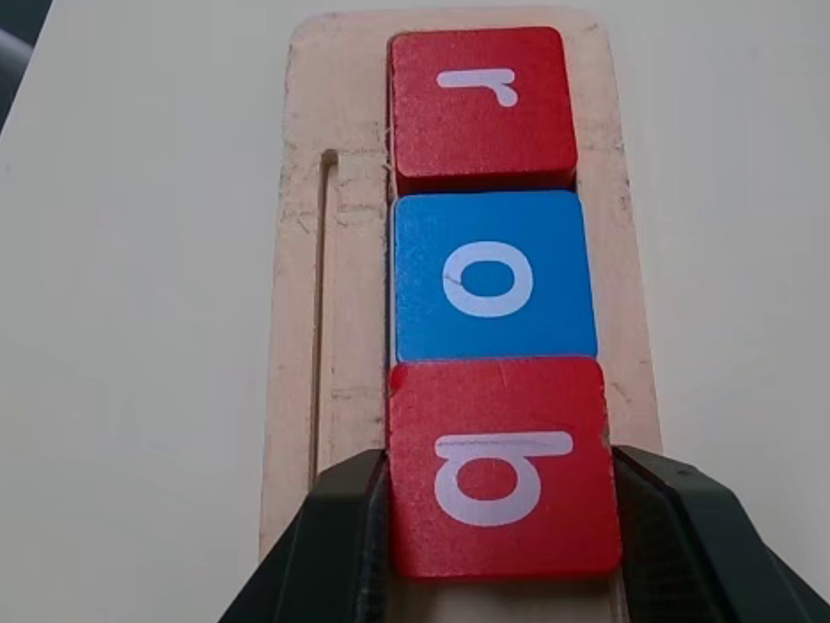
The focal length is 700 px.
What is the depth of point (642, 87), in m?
0.142
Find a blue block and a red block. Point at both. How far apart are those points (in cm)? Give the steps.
Blue block: at (490, 265), depth: about 10.7 cm
Red block: at (481, 121), depth: about 11.5 cm
Gap in the image plane: about 2.5 cm
Depth gap = 11.5 - 10.7 = 0.8 cm
Total distance = sqrt(gap in the image plane^2 + depth gap^2) = sqrt(2.5^2 + 0.8^2) = 2.6 cm
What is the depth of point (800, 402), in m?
0.124
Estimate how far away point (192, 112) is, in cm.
14.6
